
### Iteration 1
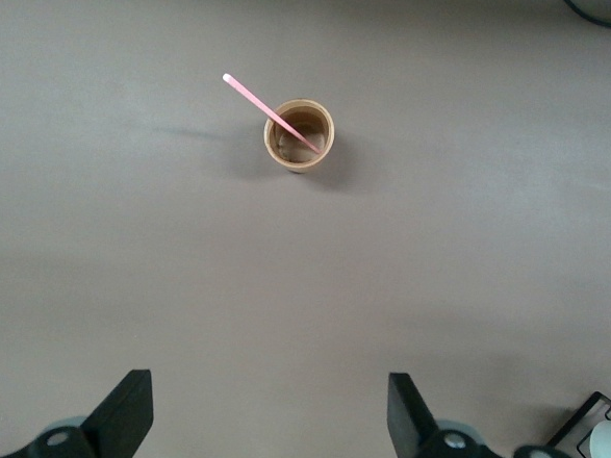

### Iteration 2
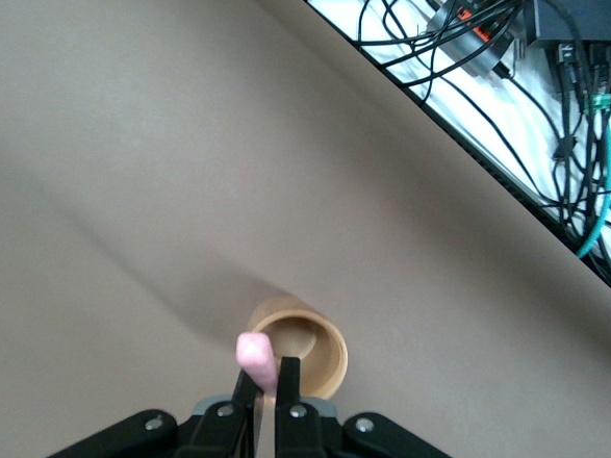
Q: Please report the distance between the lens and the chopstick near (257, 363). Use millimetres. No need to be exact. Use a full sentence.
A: The camera is separated from the chopstick near (257, 363) by 133 millimetres.
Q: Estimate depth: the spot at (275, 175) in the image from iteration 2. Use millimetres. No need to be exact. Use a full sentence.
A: The spot at (275, 175) in the image from iteration 2 lies at roughly 446 millimetres from the camera.
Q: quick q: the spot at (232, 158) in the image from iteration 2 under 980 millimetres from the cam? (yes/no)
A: Yes
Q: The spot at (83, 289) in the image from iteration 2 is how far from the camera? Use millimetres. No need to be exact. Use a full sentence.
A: The camera is separated from the spot at (83, 289) in the image from iteration 2 by 411 millimetres.
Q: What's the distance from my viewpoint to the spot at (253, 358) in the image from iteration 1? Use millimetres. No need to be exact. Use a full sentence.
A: From the lens, the spot at (253, 358) in the image from iteration 1 is about 628 millimetres away.
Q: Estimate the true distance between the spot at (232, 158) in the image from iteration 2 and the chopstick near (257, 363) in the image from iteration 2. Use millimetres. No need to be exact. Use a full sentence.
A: The spot at (232, 158) in the image from iteration 2 and the chopstick near (257, 363) in the image from iteration 2 are 337 millimetres apart.
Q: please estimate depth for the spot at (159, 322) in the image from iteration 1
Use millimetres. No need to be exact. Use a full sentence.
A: From where the picture was taken, the spot at (159, 322) in the image from iteration 1 is about 624 millimetres away.
